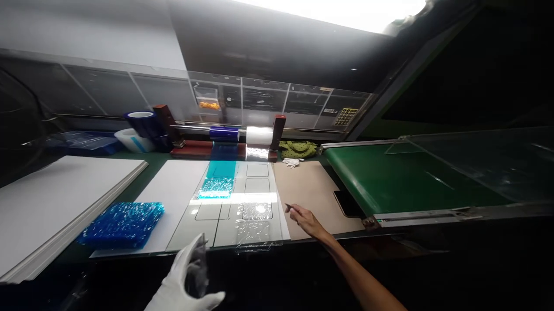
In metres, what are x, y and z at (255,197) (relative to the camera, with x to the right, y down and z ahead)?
(-0.090, 0.243, 0.581)

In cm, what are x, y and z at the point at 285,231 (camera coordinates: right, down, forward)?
(3.1, 36.6, 48.9)

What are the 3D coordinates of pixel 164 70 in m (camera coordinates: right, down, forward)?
(-0.454, -0.452, 0.533)

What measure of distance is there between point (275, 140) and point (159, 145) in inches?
25.46

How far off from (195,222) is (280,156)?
57.4 centimetres

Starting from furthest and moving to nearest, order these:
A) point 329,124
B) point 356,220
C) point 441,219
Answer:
point 329,124, point 356,220, point 441,219

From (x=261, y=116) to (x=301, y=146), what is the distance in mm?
355

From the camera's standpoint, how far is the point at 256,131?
667 millimetres

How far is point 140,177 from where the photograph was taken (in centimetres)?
59.8

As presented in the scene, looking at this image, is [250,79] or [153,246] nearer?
[153,246]

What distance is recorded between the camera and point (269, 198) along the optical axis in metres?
0.590

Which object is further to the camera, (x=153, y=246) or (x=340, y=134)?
(x=340, y=134)

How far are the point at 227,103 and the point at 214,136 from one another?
230 millimetres

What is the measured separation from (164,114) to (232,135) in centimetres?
30.0

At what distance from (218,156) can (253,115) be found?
37.4 centimetres

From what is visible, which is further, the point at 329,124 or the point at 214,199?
the point at 329,124

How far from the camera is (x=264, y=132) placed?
0.676 metres

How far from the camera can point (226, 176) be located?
2.149 ft

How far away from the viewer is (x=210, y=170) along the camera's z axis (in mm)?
658

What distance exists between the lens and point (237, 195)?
1.894 feet

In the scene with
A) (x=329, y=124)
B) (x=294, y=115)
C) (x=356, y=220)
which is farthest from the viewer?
(x=329, y=124)

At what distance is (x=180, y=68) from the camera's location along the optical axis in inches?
21.29

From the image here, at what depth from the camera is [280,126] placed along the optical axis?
2.167 ft
